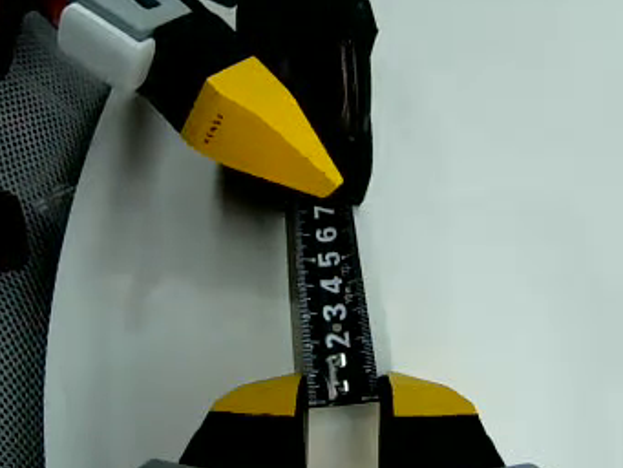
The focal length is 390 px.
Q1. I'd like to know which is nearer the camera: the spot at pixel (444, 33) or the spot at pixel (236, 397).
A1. The spot at pixel (236, 397).

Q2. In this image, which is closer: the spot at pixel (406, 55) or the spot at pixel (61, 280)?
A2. The spot at pixel (61, 280).

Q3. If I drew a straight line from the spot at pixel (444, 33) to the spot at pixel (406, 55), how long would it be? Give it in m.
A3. 0.035 meters.

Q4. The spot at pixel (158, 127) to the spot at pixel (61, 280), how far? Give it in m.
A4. 0.100 meters.

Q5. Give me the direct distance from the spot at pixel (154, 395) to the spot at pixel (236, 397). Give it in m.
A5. 0.072 meters.

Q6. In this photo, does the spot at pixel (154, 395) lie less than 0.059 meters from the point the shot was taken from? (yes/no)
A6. No.

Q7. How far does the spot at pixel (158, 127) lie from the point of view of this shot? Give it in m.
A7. 0.202 meters.

